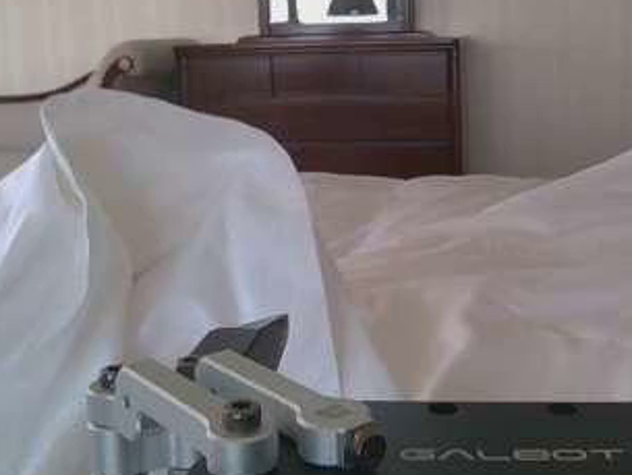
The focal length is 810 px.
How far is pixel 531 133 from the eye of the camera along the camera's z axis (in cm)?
359.6

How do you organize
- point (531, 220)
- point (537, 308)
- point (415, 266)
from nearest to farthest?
point (537, 308) < point (415, 266) < point (531, 220)

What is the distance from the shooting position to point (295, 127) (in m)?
3.327

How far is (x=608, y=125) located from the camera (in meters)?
3.503

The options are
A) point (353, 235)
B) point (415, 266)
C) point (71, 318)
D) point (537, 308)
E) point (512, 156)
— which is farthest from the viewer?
point (512, 156)

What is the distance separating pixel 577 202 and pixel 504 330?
34.0 centimetres

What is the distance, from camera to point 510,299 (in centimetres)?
58.1

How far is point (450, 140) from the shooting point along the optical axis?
3.195 m

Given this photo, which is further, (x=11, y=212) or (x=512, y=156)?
(x=512, y=156)

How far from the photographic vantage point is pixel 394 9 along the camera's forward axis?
3.544 m

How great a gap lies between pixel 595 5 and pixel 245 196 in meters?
3.353

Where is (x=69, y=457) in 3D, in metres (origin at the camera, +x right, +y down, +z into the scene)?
(-0.095, 0.086, 0.351)

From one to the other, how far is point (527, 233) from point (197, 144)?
417mm

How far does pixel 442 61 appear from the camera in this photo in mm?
3125

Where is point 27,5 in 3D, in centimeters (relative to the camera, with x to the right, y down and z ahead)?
(-135.0, -110.8, 398.6)

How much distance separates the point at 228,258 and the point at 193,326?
3.8 cm

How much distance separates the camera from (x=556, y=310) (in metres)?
0.562

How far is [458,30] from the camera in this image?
3.547m

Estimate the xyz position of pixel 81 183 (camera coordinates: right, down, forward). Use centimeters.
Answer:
(-10.9, -2.7, 40.4)

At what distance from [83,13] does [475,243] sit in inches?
141.34

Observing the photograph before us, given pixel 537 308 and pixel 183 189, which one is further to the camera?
pixel 537 308

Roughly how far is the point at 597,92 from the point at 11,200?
3.413 m

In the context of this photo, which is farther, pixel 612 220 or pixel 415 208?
pixel 415 208
